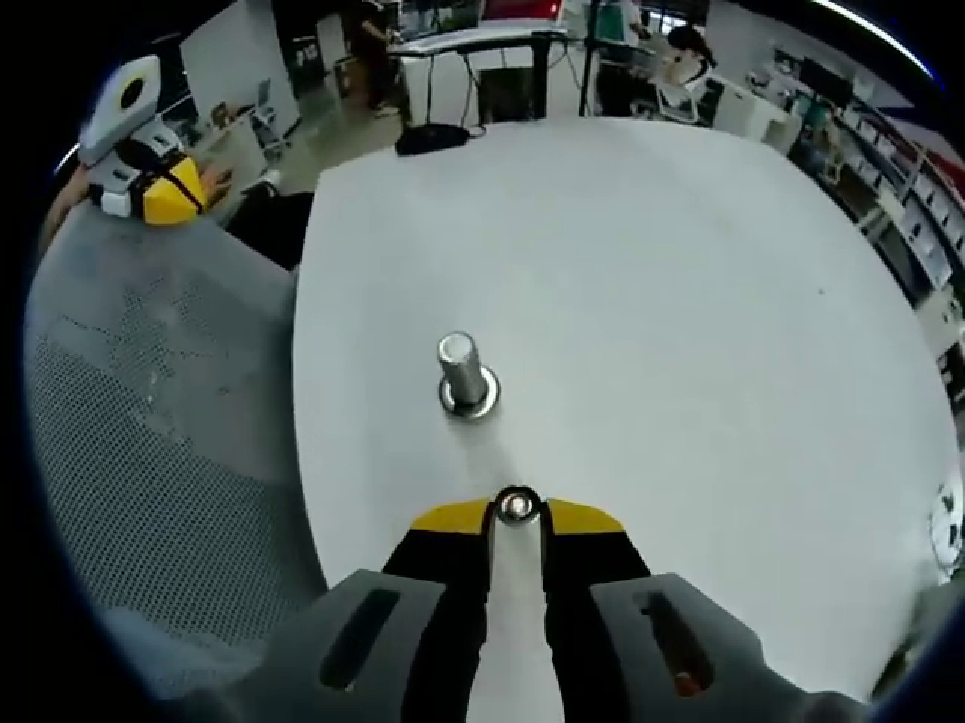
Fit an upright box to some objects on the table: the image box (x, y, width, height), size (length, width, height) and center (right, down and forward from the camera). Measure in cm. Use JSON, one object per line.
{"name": "silver metal bolt", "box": [437, 331, 62, 89], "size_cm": [3.3, 2.7, 6.8], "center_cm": [-0.9, 1.4, 17.7]}

